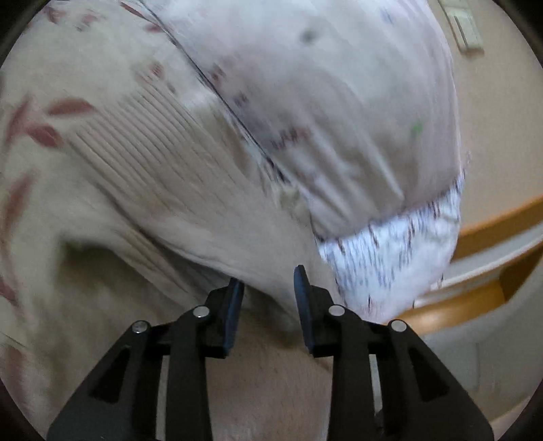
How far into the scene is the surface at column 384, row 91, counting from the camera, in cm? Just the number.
15.4
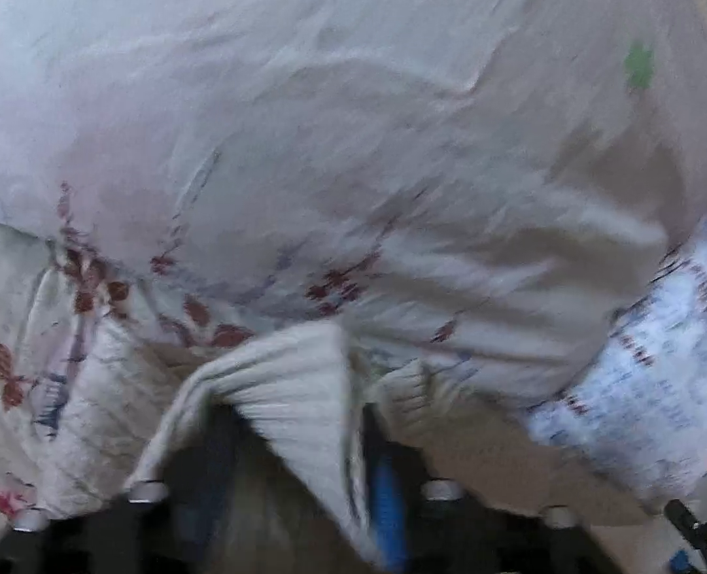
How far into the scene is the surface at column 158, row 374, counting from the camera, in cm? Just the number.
10.6
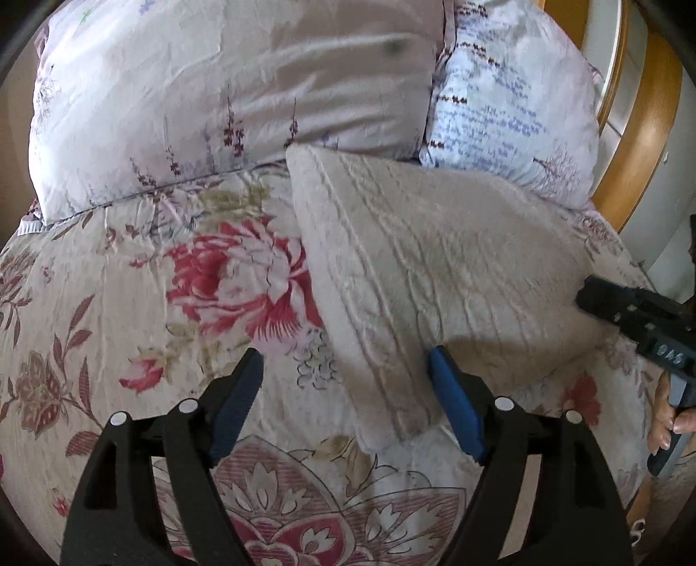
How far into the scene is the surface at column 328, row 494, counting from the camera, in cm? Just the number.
9.4
